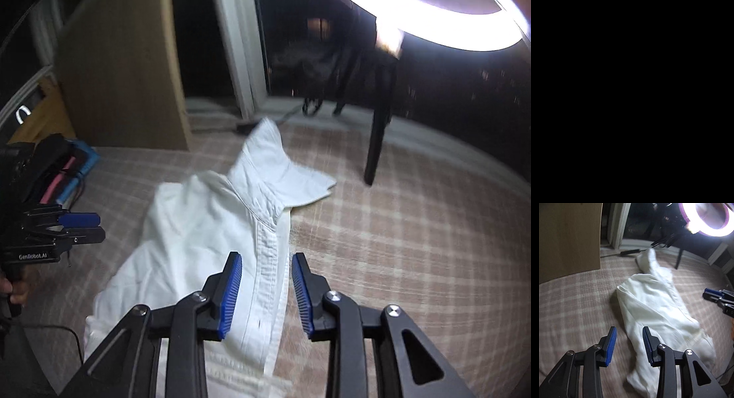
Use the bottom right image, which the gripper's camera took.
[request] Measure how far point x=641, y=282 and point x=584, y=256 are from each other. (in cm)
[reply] 16.7
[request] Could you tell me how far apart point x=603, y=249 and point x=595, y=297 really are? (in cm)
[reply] 19.8
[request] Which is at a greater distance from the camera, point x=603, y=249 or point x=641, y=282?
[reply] point x=603, y=249
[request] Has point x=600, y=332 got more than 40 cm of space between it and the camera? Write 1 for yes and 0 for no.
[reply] 0
